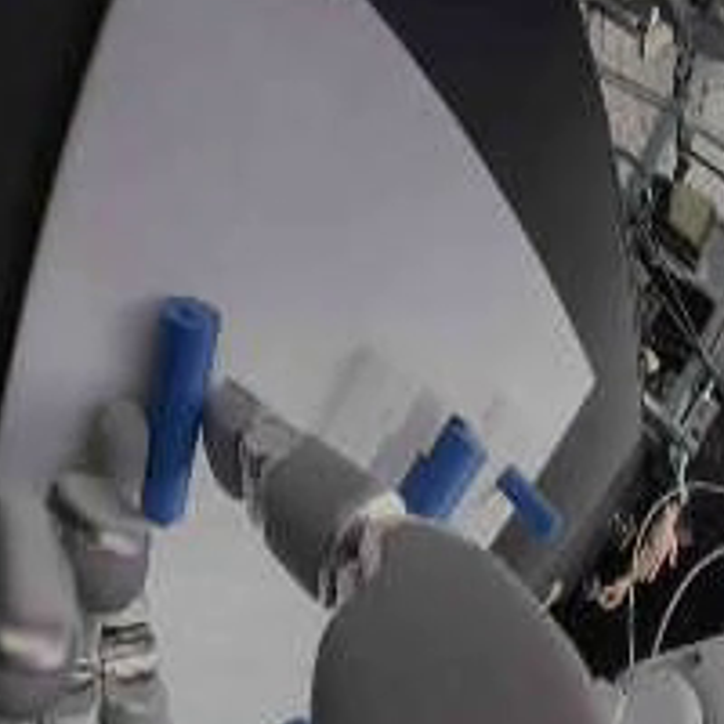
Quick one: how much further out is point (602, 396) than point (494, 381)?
18.8 cm

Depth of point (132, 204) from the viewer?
10.0 cm

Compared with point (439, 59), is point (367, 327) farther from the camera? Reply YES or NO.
YES

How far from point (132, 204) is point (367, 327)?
9.0 cm

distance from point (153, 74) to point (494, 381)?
20.4 cm

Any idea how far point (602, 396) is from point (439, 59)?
36.9 cm

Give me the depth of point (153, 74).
9.3 cm

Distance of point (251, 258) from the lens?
12.9 cm

